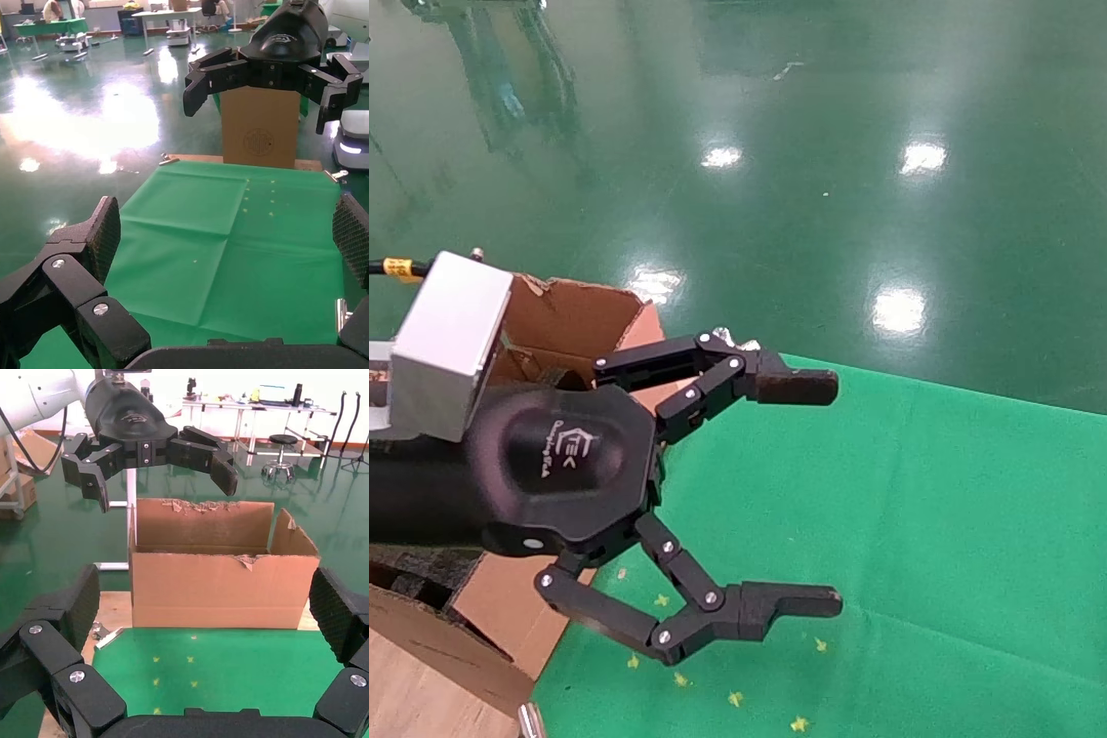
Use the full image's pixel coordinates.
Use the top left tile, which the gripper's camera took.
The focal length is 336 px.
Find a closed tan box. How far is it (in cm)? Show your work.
Pixel: (260, 127)
Edges: (221, 124), (297, 129)
Apparent size = √((297 − 221)² + (129 − 124)²) = 76 px
Physical size ≈ 39.5 cm
Distance = focal length × physical size ÷ apparent size = 336 × 39.5 ÷ 76 = 174.6 cm
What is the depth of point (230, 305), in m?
0.669
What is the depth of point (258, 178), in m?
1.067
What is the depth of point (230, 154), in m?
1.865
